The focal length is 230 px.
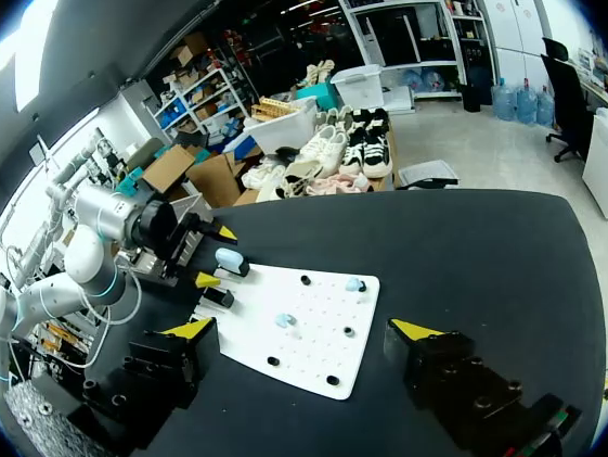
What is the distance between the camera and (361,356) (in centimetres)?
21.8

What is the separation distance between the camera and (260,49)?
9.031 ft

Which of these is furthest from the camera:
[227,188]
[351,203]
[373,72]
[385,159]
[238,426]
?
[227,188]

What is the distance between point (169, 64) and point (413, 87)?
4222mm

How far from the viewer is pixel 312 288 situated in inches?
12.02

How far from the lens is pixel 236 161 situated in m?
2.073

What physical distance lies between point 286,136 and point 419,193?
1.010 metres

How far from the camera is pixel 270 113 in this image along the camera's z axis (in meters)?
1.254

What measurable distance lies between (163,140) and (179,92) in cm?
138.9

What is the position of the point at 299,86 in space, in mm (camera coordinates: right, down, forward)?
(-28, -974, 1349)

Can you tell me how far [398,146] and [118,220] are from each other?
2.102 meters

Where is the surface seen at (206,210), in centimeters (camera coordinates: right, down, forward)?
(-25.3, -5.0, 55.6)

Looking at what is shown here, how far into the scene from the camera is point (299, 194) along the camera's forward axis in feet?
2.927

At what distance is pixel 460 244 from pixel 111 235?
22.50 inches

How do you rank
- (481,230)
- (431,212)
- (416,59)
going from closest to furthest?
1. (481,230)
2. (431,212)
3. (416,59)

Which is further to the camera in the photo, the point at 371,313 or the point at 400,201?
the point at 400,201

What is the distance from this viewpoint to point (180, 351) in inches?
2.47

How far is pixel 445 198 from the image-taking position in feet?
1.075

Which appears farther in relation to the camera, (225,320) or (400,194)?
(400,194)

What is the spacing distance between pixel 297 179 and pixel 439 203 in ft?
1.919

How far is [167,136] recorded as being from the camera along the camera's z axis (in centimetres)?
398.7

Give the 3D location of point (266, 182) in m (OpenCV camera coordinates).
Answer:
(-0.176, -0.212, 1.038)

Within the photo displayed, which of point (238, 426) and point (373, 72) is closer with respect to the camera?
point (238, 426)
